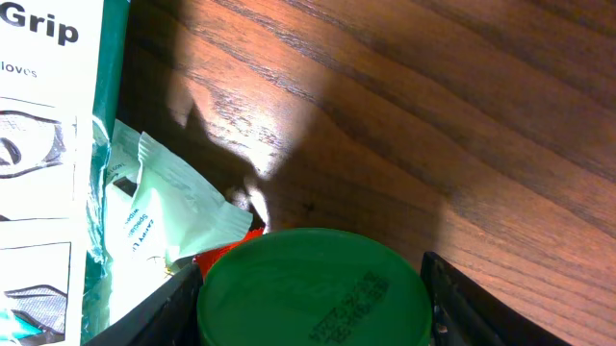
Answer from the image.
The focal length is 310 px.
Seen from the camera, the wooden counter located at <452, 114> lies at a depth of 10 centimeters.
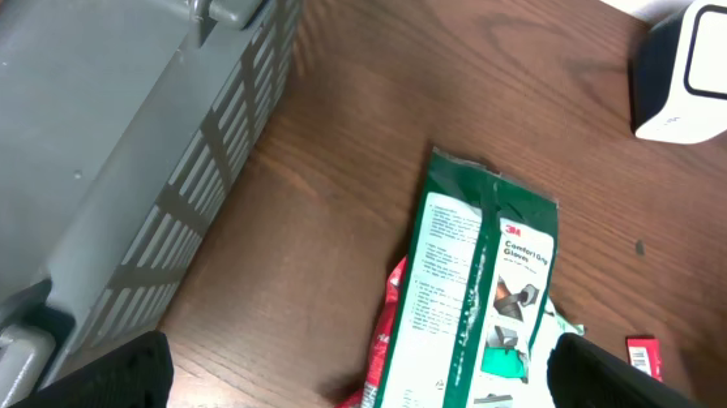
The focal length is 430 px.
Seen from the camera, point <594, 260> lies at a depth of 43 centimeters.
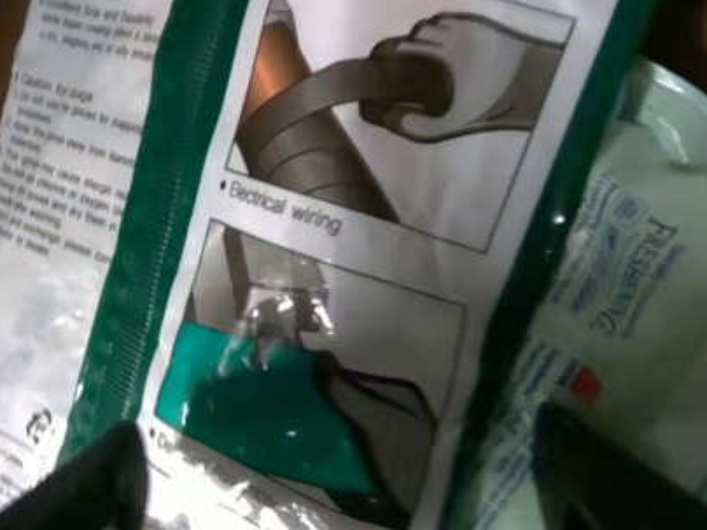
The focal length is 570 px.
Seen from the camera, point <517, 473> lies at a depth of 11 centimeters.
